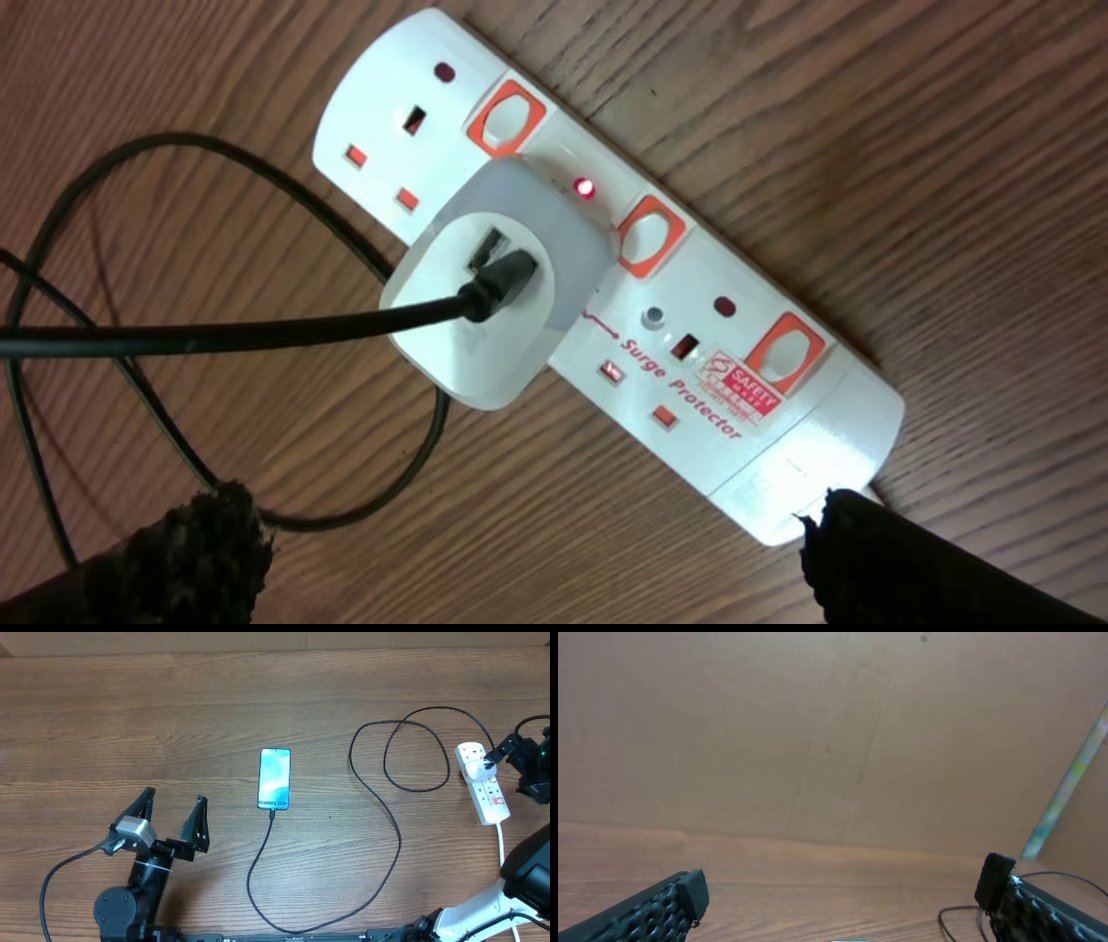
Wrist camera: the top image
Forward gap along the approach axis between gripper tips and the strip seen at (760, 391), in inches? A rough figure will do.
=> 3in
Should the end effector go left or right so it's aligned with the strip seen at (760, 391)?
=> Right
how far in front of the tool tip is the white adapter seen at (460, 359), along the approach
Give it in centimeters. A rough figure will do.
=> 6cm
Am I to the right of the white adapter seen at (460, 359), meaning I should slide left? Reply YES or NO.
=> YES
